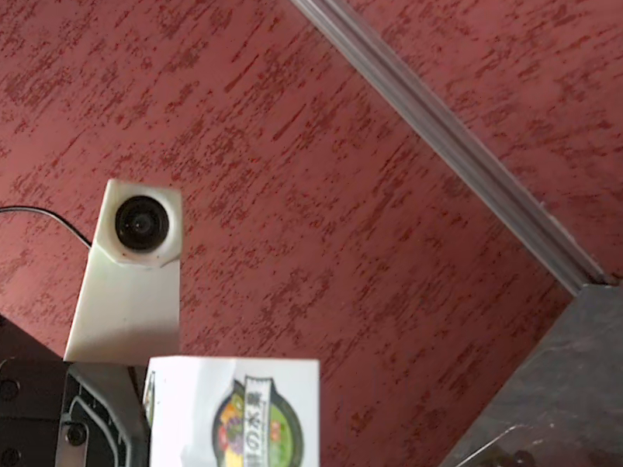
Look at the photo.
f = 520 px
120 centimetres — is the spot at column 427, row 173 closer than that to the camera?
Yes.

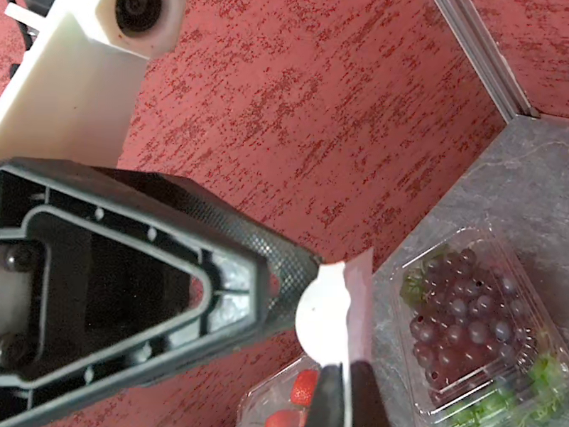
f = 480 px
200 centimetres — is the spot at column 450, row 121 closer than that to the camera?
Yes.

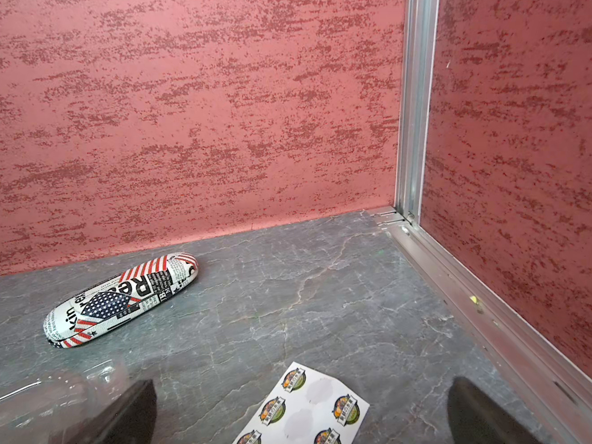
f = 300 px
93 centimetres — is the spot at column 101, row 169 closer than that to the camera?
Yes.

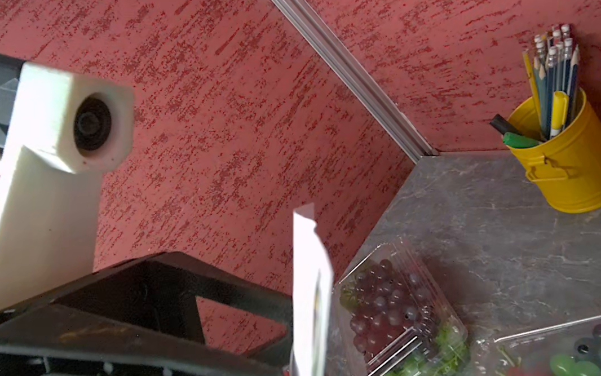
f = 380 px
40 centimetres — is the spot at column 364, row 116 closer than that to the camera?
No.

